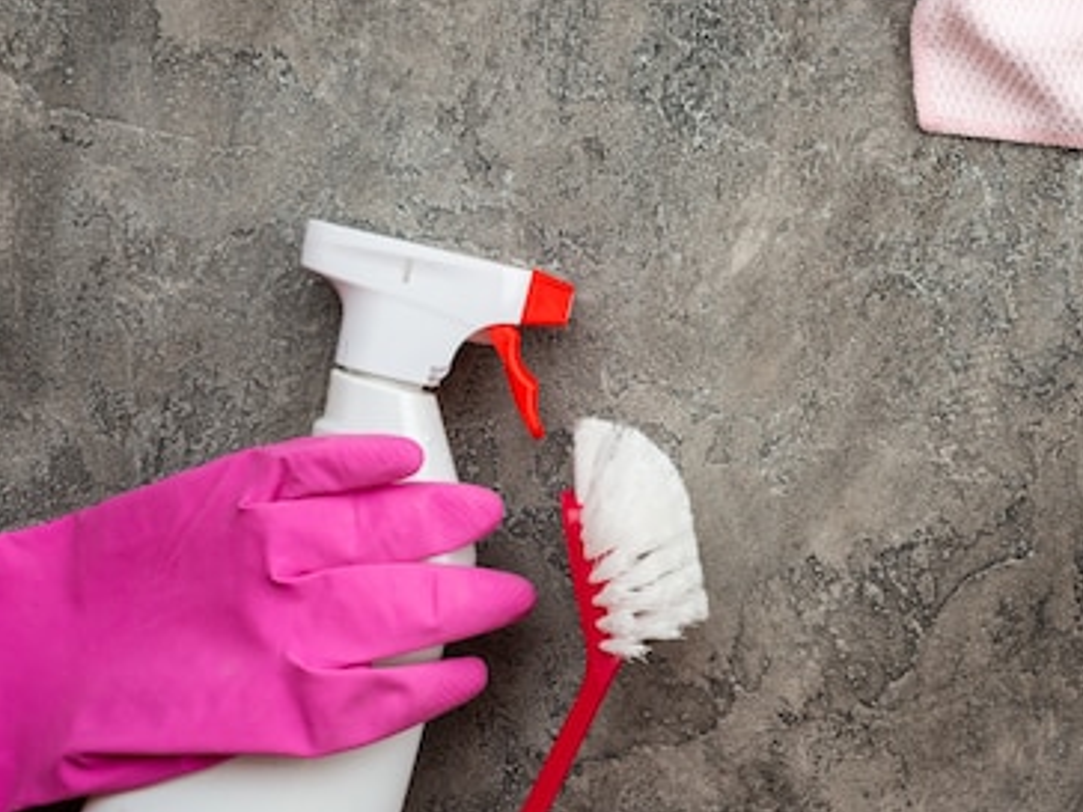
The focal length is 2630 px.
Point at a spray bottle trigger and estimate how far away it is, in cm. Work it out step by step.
Pixel: (519, 376)
Opposite edges: (498, 325), (540, 435)
Size in pixels = √((540 - 498)² + (435 - 325)²) = 118 px
True size ≈ 4.4 cm
Distance = focal length × true size / size in pixels = 2630 × 4.4 / 118 = 98.1 cm
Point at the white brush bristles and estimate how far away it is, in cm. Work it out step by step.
Pixel: (635, 539)
Opposite edges: (611, 423), (659, 640)
Size in pixels = √((659 - 611)² + (640 - 423)²) = 222 px
True size ≈ 8.3 cm
Distance = focal length × true size / size in pixels = 2630 × 8.3 / 222 = 98.3 cm
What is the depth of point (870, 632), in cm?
103.4
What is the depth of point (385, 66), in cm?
103.3
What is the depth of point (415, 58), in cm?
103.2
